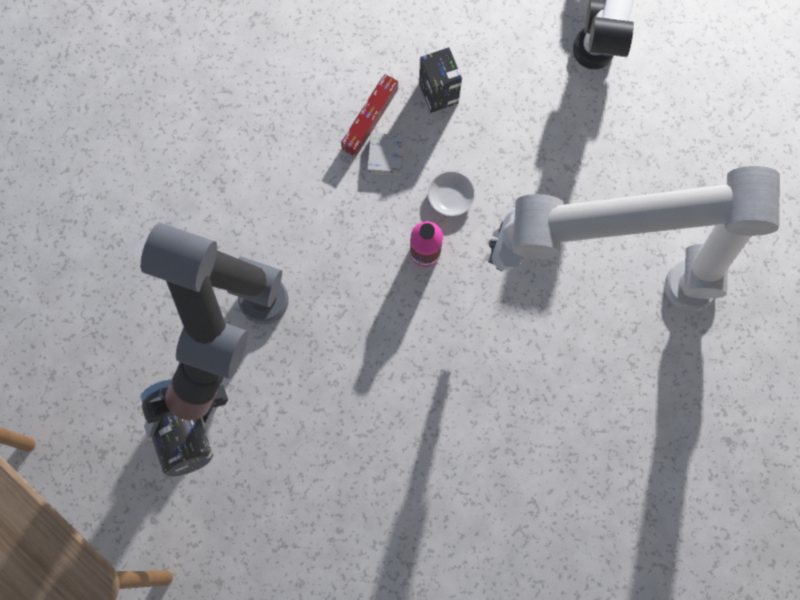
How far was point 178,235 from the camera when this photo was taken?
151.4cm

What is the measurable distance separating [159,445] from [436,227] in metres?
0.692

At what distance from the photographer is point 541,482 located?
2.155 m

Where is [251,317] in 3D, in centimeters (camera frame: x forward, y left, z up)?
(219.5, 29.6, -3.5)

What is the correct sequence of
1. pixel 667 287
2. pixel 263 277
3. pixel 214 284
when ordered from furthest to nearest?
pixel 667 287
pixel 263 277
pixel 214 284

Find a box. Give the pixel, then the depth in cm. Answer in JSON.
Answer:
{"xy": [440, 79], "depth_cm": 221.8}

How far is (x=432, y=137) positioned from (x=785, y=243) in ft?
2.505

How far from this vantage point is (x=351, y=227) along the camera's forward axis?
2.276m

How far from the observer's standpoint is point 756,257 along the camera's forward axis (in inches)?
89.19

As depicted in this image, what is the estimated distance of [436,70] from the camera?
7.293 ft

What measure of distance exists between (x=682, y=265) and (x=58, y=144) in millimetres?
1318

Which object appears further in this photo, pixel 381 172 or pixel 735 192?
pixel 381 172

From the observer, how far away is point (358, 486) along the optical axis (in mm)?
2151

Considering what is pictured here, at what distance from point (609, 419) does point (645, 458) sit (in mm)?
102

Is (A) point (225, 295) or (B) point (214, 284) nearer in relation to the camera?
(B) point (214, 284)

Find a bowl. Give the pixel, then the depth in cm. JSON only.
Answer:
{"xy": [451, 193], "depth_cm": 229.0}

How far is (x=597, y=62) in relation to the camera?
233.0 cm

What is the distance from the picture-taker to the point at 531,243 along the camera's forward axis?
5.979 feet

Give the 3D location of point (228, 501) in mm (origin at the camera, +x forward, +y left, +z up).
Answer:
(2143, 334, -392)
